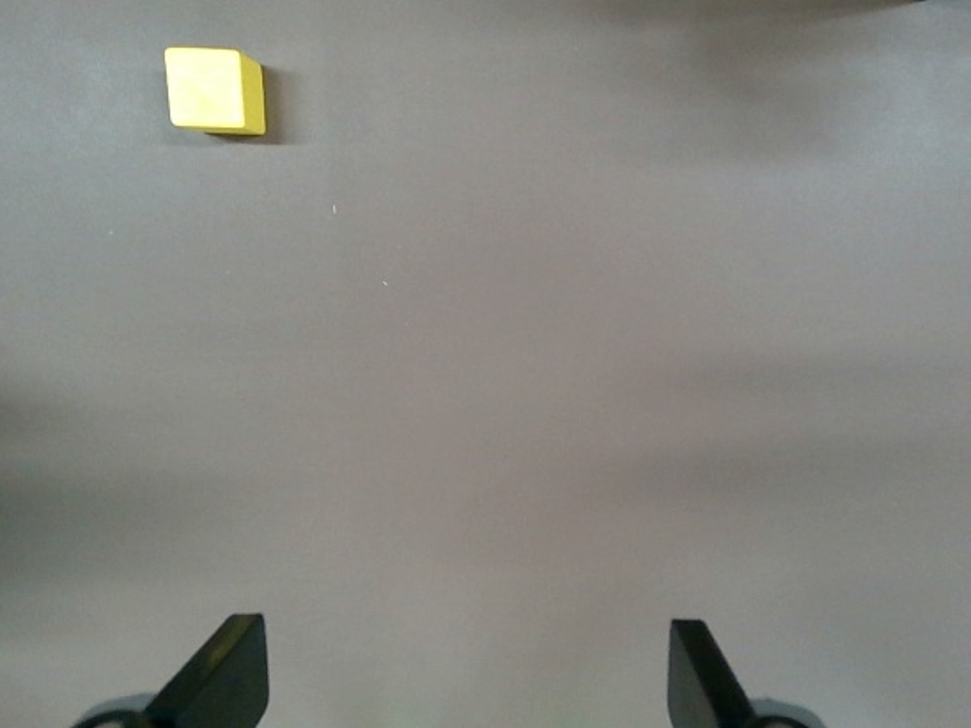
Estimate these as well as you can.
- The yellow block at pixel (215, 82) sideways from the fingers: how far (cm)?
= left 19.0
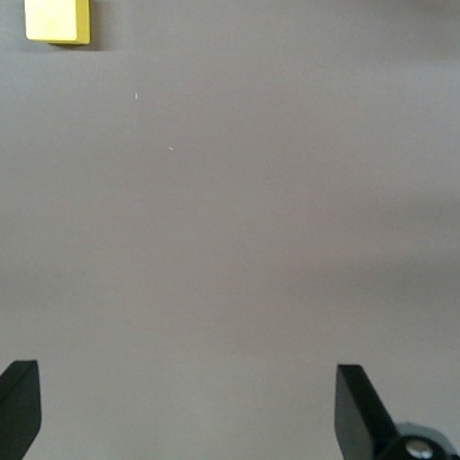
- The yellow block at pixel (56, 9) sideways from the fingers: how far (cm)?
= left 14.8
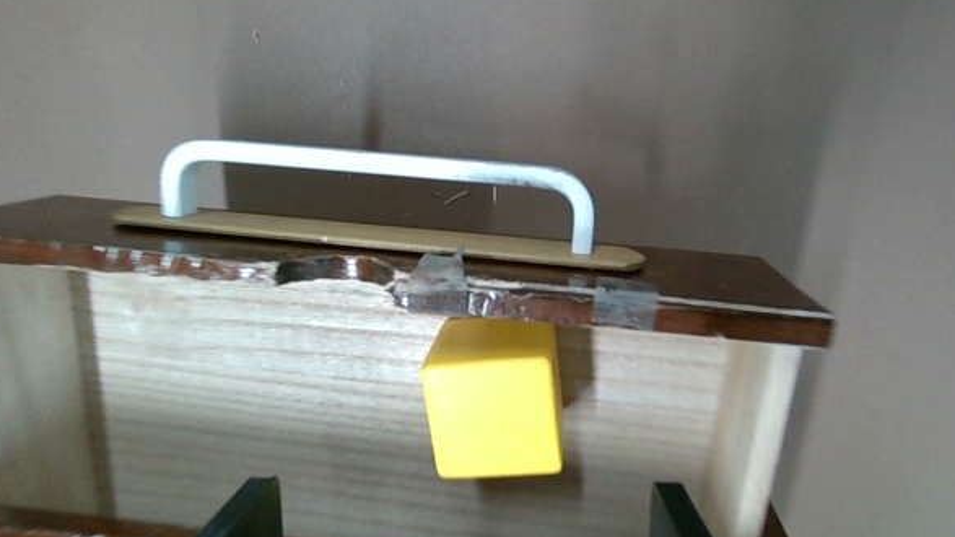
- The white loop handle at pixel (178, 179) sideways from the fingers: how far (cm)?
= left 11.8
